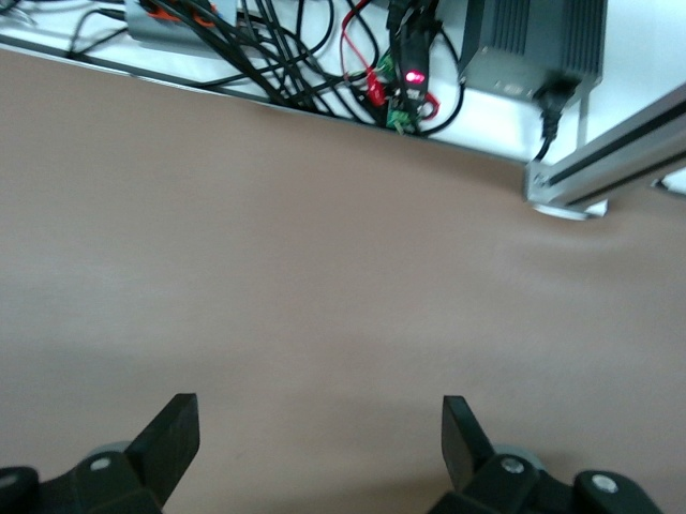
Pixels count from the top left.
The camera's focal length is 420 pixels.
Prompt: Give me the range from the camera to pixel (95,89). Give it in centimetres.
Response: about 35.8 centimetres

Prompt: Camera-to-pixel (522,148) range in centimetres?
Response: about 41.3 centimetres

Prompt: distance camera pixel (86,263)
Give it in centimetres.
Response: about 33.2 centimetres

Prompt: How far away does pixel (185,375) sit from the point where this was shot in centimetres?
Response: about 32.8 centimetres

Prompt: Compute the depth of pixel (77,192) in camera coordinates. Give it in centimetres.
Response: about 34.0 centimetres

Prompt: How far is pixel (185,375) located from pixel (522,148) in centimetres?
Response: about 37.5 centimetres

Prompt: Depth reading at pixel (389,419) in centimetres?
Response: about 34.3 centimetres

Prompt: distance camera pixel (602,446)
Give it in centimetres.
Response: about 36.5 centimetres

